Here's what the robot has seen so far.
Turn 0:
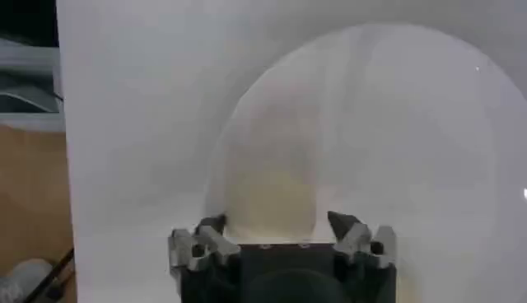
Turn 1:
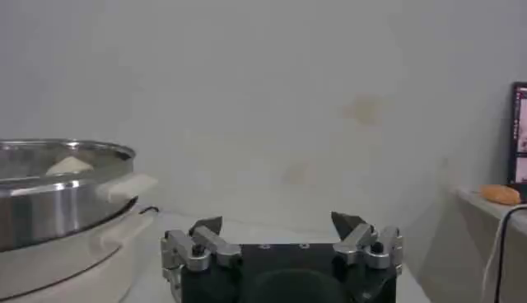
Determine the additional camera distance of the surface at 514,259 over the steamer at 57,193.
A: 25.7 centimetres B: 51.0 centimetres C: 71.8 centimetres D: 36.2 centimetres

A

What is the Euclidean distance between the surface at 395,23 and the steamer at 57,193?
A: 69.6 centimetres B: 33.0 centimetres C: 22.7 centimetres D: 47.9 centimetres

A

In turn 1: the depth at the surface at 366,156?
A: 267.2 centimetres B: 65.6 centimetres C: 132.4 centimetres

B

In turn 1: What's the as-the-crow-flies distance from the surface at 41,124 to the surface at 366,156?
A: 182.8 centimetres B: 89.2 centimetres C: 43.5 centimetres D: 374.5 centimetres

B

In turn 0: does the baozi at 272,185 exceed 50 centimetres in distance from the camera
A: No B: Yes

A

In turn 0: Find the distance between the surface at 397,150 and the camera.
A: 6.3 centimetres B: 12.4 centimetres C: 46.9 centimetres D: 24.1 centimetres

D

